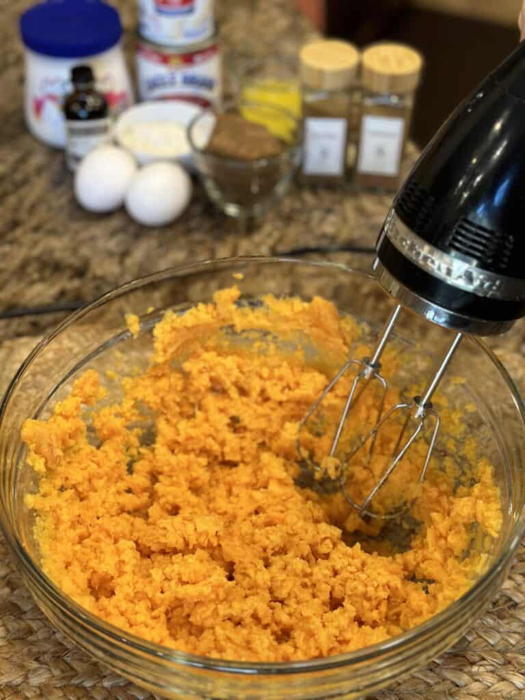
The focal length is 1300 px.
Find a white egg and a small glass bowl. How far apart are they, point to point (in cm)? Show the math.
White egg: at (158, 194), depth ≈ 89.4 cm
Small glass bowl: at (246, 174), depth ≈ 89.8 cm
Gap across the image ≈ 6.2 cm
Depth gap = 89.8 - 89.4 = 0.4 cm
Total distance = √(gap across the image² + depth gap²) = √(6.2² + 0.4²) = 6.2 cm
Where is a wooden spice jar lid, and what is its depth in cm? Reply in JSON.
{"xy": [329, 64], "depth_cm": 89.8}
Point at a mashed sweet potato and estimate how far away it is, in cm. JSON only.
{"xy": [236, 496], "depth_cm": 71.4}
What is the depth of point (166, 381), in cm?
74.7
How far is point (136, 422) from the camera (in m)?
0.743
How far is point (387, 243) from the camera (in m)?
0.621
